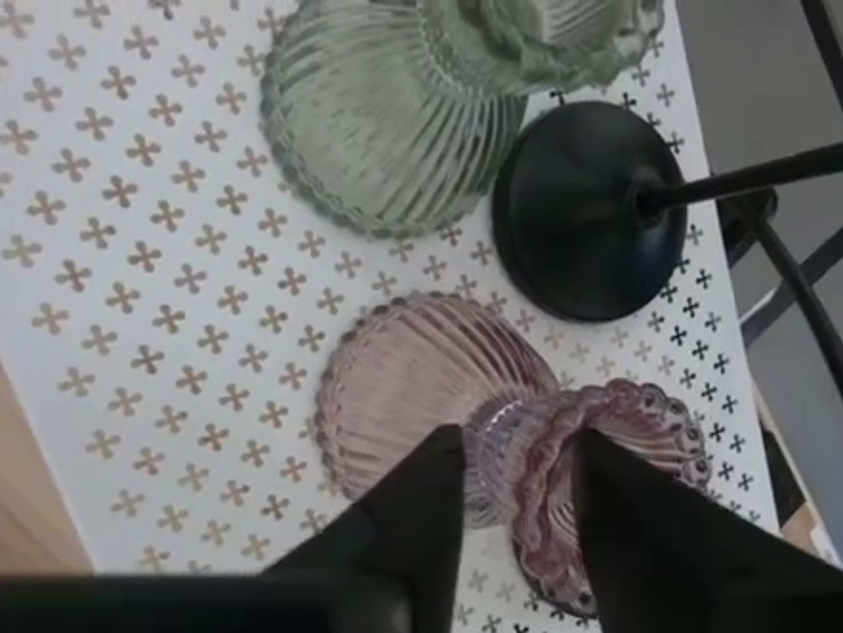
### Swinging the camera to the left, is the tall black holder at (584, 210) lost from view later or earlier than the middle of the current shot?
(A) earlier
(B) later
(A) earlier

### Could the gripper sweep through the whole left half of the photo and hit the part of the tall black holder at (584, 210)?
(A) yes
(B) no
(B) no

